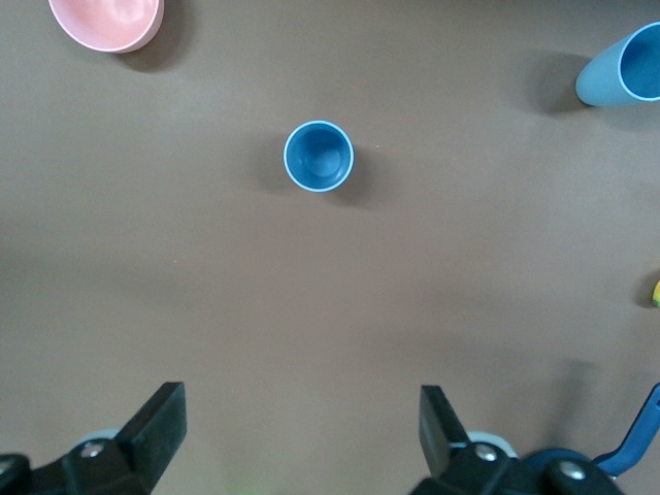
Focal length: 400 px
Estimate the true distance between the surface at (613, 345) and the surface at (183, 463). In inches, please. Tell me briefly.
Close to 27.7 inches.

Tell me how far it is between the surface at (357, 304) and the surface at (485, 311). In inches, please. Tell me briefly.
Just about 7.4 inches.

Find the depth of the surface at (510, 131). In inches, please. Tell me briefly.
Maybe 21.2 inches.

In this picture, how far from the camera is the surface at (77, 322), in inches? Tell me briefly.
That's 24.2 inches.

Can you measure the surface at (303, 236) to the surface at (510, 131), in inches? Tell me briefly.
12.6 inches or so.

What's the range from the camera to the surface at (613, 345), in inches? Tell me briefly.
About 23.2 inches.

